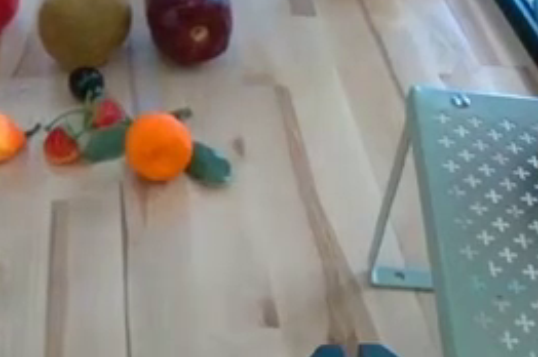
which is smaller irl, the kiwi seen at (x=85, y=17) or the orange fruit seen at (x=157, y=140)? orange fruit
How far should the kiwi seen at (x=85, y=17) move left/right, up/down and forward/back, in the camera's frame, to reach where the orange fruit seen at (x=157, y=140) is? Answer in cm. right 6.3 / down 9.9 / back 5.2
